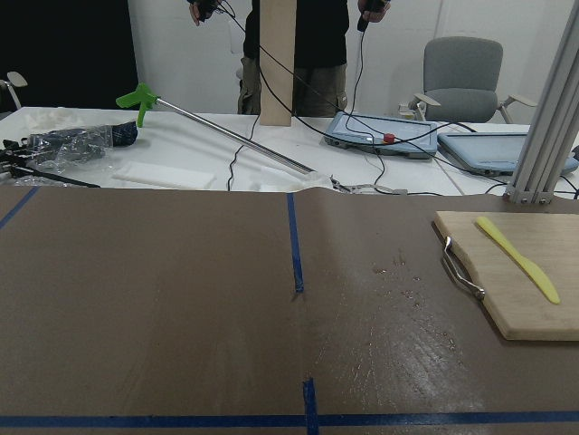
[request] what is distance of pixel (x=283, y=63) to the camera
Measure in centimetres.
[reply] 116.1 centimetres
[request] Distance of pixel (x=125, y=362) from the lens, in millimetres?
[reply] 395 millimetres
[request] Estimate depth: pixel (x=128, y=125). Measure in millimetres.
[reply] 1056 millimetres
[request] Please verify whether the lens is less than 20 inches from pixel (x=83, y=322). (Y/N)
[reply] Y
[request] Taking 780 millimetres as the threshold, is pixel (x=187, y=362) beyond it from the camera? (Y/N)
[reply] N
